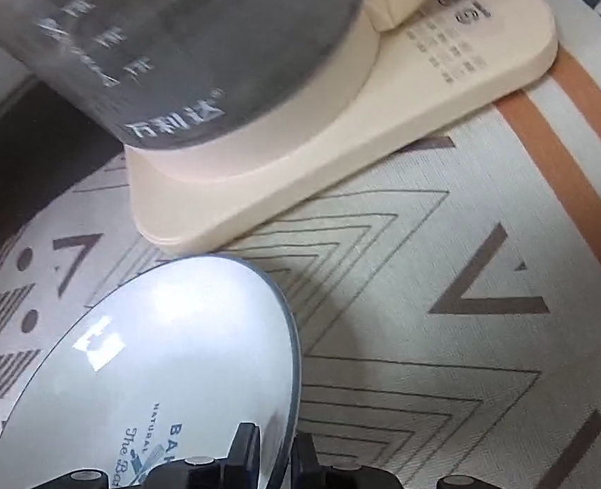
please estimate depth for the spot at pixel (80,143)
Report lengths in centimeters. 32.7 cm.
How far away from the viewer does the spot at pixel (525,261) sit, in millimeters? 185 mm.
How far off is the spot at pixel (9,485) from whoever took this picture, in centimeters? 17.1 cm.
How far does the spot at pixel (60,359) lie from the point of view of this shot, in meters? 0.202 m.
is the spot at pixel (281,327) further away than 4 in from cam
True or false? True.
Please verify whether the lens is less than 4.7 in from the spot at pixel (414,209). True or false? False.
